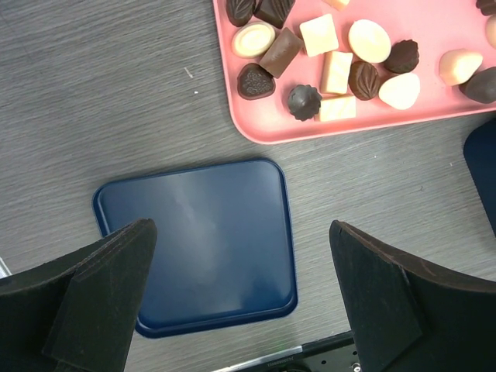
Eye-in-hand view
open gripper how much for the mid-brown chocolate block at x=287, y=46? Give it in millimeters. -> roughly 19 mm
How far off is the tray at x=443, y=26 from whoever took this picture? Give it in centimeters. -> roughly 26.6 cm
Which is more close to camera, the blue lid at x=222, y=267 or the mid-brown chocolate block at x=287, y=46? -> the mid-brown chocolate block
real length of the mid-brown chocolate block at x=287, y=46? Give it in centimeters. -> roughly 3.5 cm
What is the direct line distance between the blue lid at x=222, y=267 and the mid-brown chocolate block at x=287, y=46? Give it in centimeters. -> roughly 22.5 cm
